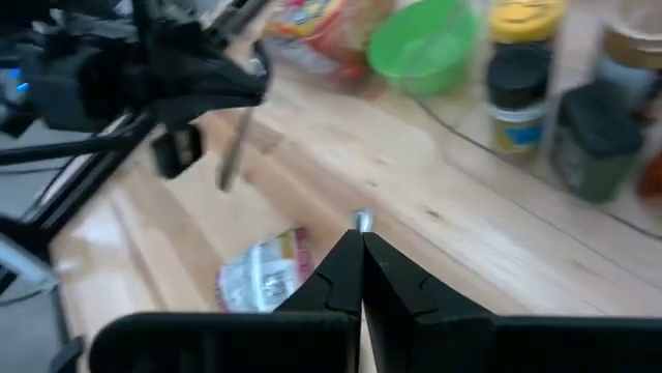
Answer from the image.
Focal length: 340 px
What's the camera depth reading for the spot at pixel 340,61? Give it in centimeters. Answer in JSON. -> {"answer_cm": 41.5}
i need the depth for the spot at pixel 591,285
Give it in centimeters. Answer in JSON. -> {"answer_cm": 24.9}
i need the depth for the spot at pixel 16,293
Give it in centimeters. Answer in JSON. -> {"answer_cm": 57.2}
distance camera the spot at pixel 460,333
Give it in centimeters. Answer in JSON. -> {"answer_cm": 4.2}
Roughly how far is the spot at pixel 598,248 from the spot at pixel 340,61 in the actual scene? Give it in centimeters. Answer in JSON. -> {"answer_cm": 32.3}
Report the depth value at the spot at pixel 554,169. Give it in centimeters. Answer in JSON. -> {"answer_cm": 28.4}
